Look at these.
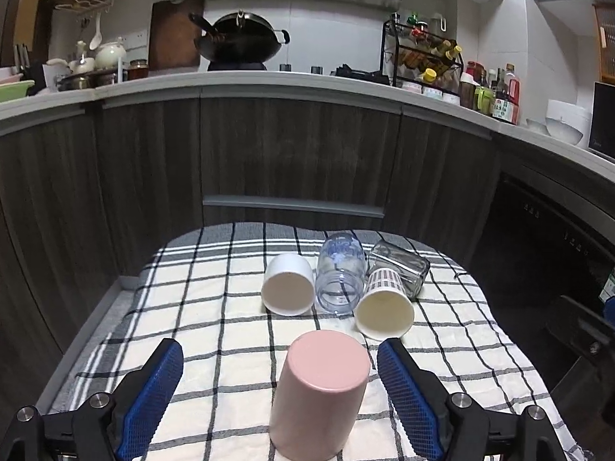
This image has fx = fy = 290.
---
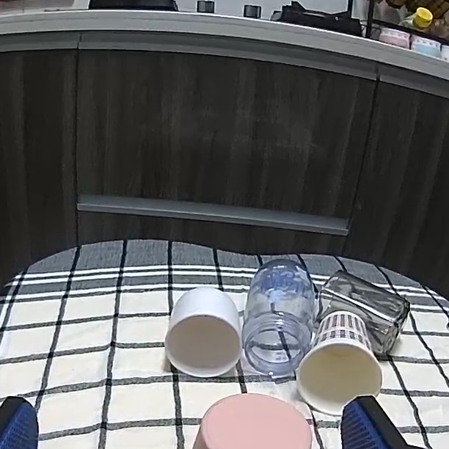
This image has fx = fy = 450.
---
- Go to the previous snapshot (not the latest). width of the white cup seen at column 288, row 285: 63 millimeters
